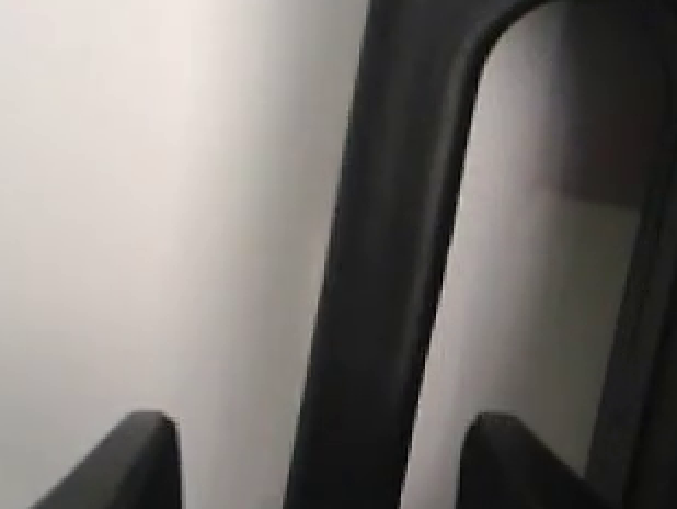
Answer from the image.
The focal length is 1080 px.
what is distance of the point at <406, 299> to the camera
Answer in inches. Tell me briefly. From where the picture was taken, the point at <406, 299> is about 4.3in away.
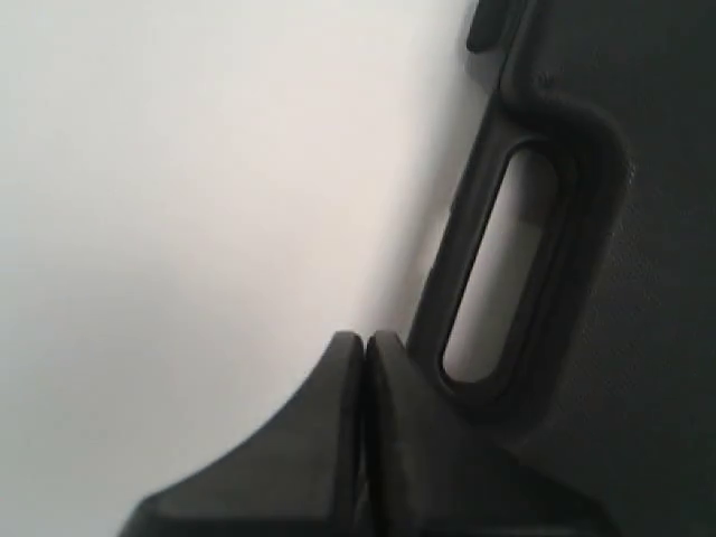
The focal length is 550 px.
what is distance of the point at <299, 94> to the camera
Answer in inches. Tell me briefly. From where the picture was taken, the point at <299, 94> is about 9.6in away.
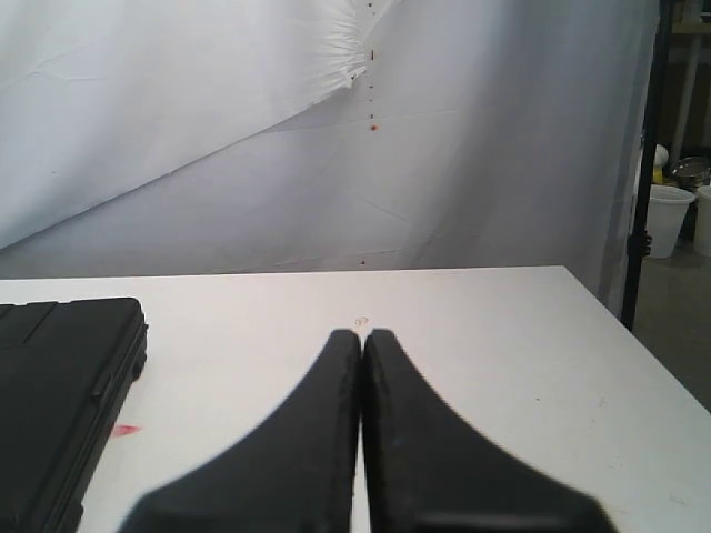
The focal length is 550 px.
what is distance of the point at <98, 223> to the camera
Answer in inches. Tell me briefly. From where the picture was taken, the point at <98, 223> is about 39.6in away.
